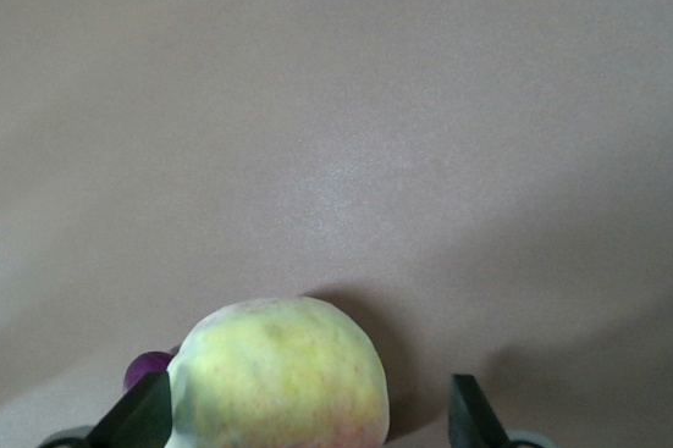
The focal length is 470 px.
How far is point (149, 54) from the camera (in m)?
0.24
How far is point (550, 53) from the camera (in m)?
0.18
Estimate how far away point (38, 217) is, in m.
0.27
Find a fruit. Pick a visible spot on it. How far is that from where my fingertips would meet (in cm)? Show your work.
Where the fingertips would meet: pixel (315, 383), depth ~ 16.4 cm
Fruit: pixel (282, 408), depth ~ 14.6 cm
Forward = object depth - fingertip depth = 14.6 - 16.4 = -1.8 cm
Right of the fingertips ~ -0.9 cm
Down from the fingertips ~ 0.1 cm
Distance = sqrt(forward**2 + right**2 + down**2) = sqrt((-1.8)**2 + (-0.9)**2 + 0.1**2) = 2.0 cm
